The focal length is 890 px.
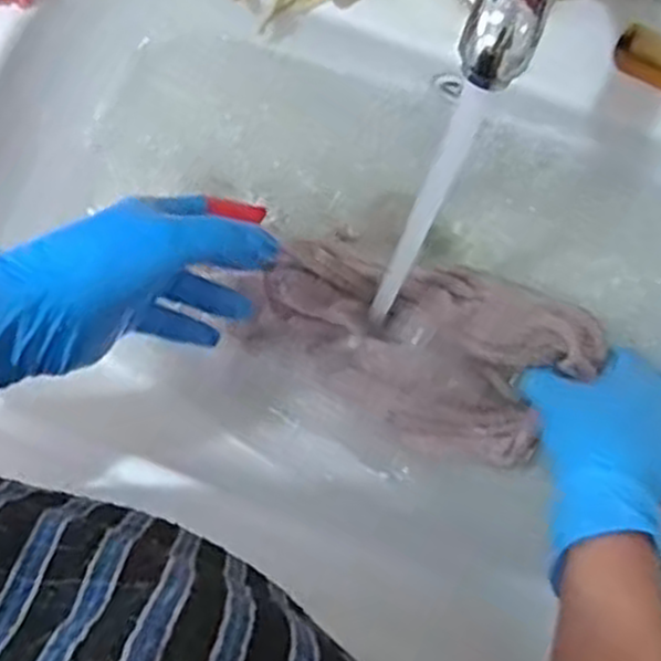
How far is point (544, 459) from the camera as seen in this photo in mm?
549

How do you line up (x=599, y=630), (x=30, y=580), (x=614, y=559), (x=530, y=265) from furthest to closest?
(x=530, y=265)
(x=614, y=559)
(x=599, y=630)
(x=30, y=580)

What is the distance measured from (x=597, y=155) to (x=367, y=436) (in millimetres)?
228

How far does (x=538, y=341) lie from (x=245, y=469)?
19.8cm

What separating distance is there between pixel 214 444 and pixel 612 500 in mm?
235

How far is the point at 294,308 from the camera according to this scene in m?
0.556

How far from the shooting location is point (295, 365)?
0.571m

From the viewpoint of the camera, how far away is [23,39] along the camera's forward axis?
536mm

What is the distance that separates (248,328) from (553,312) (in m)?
0.193

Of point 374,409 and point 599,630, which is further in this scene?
point 374,409

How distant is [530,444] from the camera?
55.5 centimetres

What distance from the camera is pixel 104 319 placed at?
39.1cm

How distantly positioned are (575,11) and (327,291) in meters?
0.231

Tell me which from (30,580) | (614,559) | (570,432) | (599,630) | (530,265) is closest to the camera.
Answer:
(30,580)

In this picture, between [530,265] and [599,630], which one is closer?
[599,630]

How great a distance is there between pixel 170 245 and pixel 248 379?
0.605 ft

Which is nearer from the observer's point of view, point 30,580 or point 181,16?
point 30,580

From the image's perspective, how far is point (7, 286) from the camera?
35.3cm

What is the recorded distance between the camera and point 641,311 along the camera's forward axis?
0.610 metres

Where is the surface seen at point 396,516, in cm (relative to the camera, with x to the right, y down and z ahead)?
(4.0, 11.4, 55.3)

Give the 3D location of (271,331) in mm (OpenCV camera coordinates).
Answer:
(-38, 0, 572)

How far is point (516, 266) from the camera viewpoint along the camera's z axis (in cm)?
61.4

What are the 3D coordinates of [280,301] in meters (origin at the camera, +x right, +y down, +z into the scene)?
(-0.031, -0.018, 0.556)
